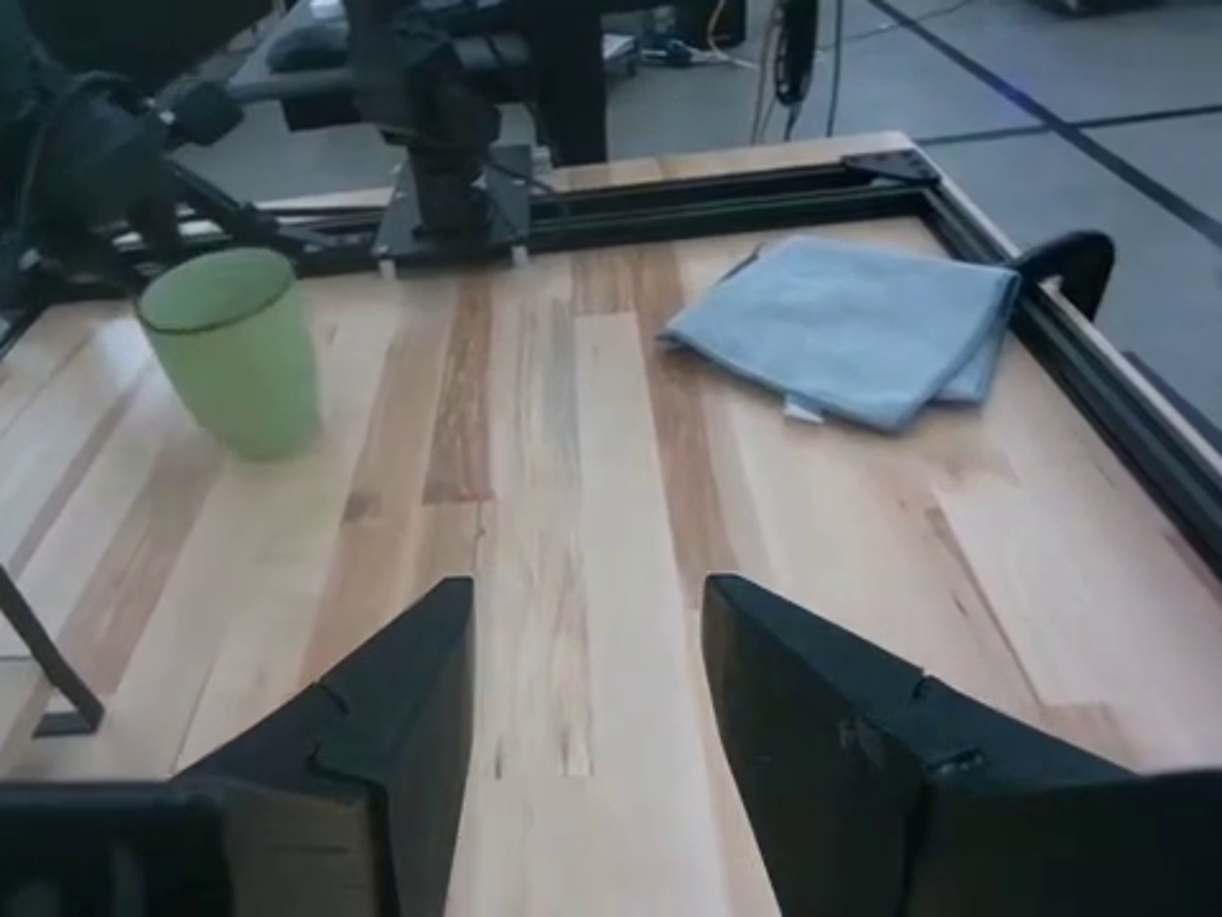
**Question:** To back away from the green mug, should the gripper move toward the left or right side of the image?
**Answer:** Right.

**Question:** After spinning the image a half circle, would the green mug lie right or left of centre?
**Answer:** Right.

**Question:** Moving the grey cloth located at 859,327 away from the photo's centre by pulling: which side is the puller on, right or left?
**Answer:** Right.

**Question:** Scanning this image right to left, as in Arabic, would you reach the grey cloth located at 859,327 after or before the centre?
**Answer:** Before.

